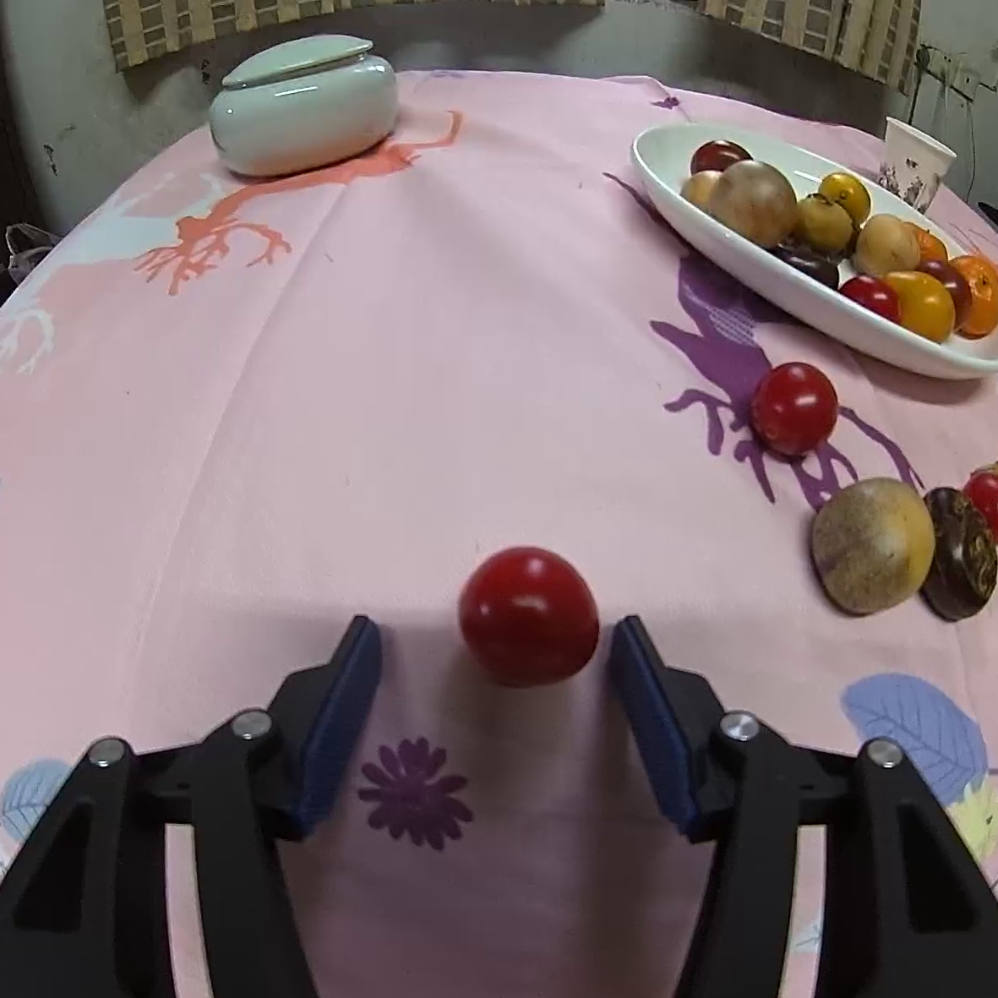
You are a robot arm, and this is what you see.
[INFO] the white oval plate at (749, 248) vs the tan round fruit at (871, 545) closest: tan round fruit
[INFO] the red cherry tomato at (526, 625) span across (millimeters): 29
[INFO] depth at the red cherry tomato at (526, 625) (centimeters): 10.1
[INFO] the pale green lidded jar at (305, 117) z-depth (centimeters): 24.8
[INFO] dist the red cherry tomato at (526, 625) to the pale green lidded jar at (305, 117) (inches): 12.8
